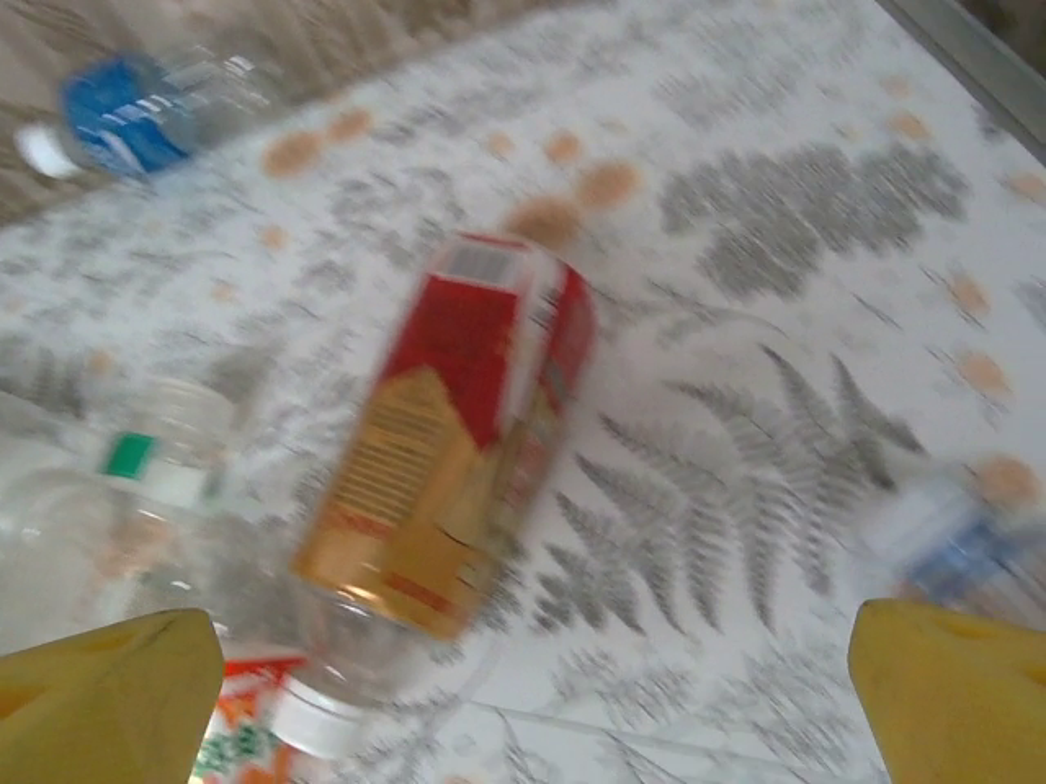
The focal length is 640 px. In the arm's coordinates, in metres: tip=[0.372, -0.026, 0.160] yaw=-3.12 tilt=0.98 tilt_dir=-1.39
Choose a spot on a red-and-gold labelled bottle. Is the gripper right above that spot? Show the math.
Red-and-gold labelled bottle: at (458, 440)
Where the gripper would land: (633, 701)
Error right in the picture: about -0.042 m
Error up in the picture: about 0.074 m
Picture right, in the arm's axes = (cos(yaw), sin(yaw)) = (cos(-3.12), sin(-3.12)) = (-1.000, -0.022)
Picture up, in the arm's axes = (-sin(yaw), cos(yaw)) = (0.022, -1.000)
Move = error right * picture right + error up * picture up = -0.042 * (-1.000, -0.022) + 0.074 * (0.022, -1.000) = (0.044, -0.073) m
Target = tip + move = (0.372, -0.026) + (0.044, -0.073) = (0.416, -0.099) m
Distance to move = sqrt(0.044^2 + (-0.073)^2) = 0.085 m
Lined up (within 0.02 m)? 0.085 >= 0.02, so no
